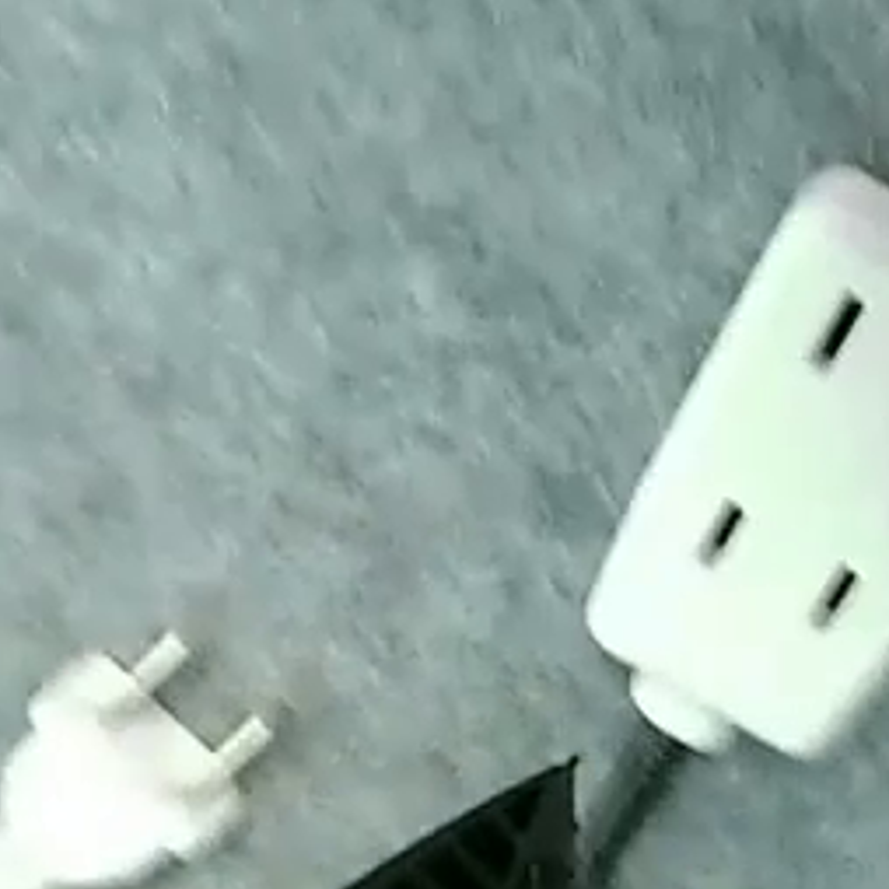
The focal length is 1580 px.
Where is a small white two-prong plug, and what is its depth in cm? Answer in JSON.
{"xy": [110, 796], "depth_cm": 17.9}
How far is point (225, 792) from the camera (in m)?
0.184
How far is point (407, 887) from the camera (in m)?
0.113
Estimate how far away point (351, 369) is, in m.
0.167
